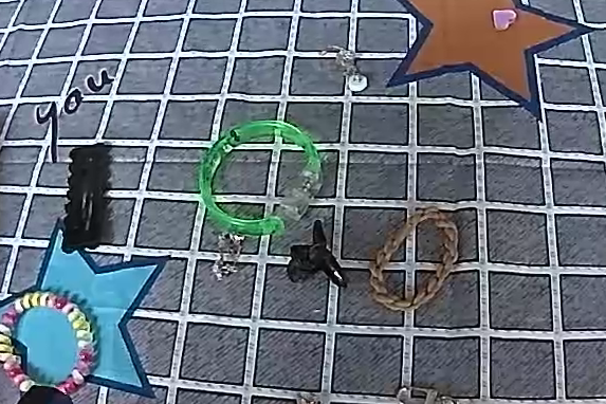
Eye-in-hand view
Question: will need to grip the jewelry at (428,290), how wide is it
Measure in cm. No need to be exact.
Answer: 4 cm or so.

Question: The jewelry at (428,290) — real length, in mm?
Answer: 66 mm.

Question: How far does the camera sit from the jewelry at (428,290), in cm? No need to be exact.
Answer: About 36 cm.

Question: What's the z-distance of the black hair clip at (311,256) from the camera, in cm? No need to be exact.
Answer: About 37 cm from the camera.

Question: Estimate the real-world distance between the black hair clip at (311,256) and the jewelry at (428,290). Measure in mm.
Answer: They're about 68 mm apart.

